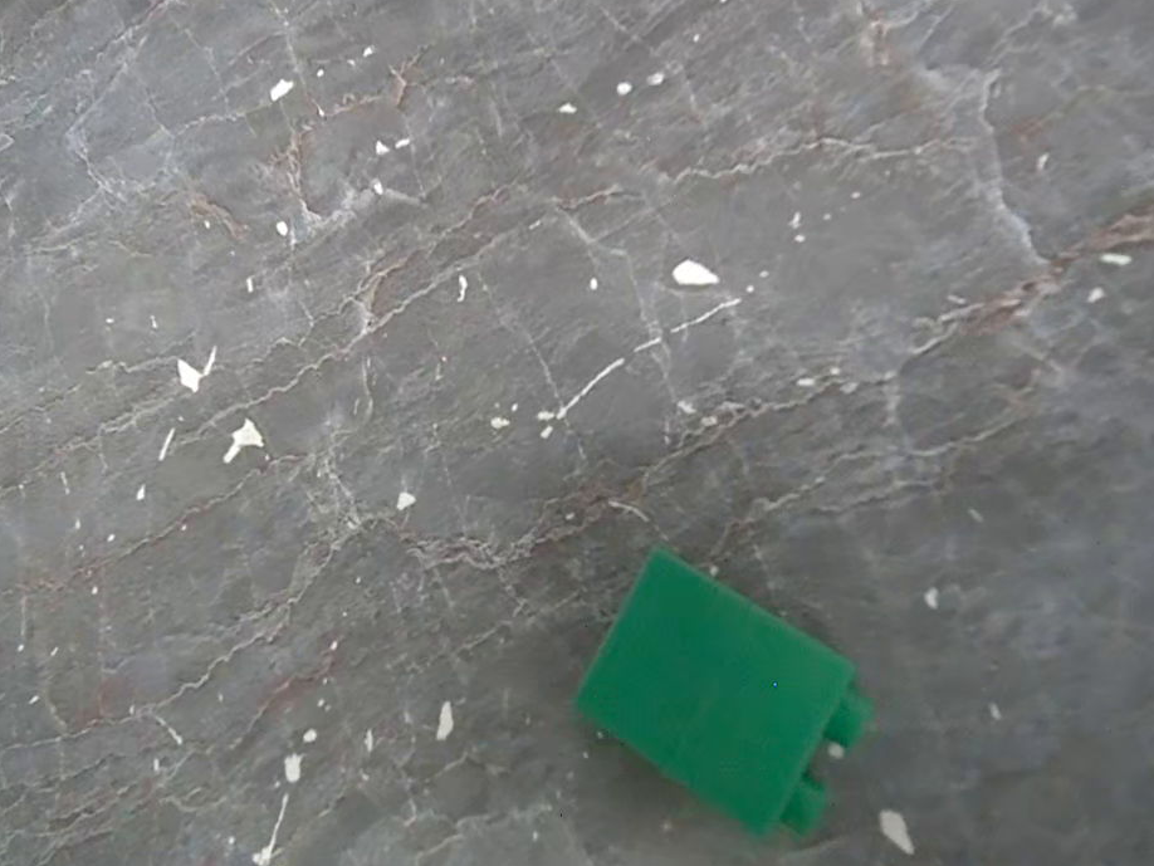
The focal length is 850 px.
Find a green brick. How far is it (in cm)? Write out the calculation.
Position in the image: (709, 684)
Endpoints: (678, 781), (776, 618)
Size in pixels = sqrt((776 - 678)^2 + (781 - 618)^2) = 190 px
Real size ≈ 3.1 cm
Distance from the camera = focal length * real size / size in pixels = 850 * 3.1 / 190 = 13.9 cm
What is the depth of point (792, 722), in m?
0.141
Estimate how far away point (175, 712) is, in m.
0.196
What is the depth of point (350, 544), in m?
0.191
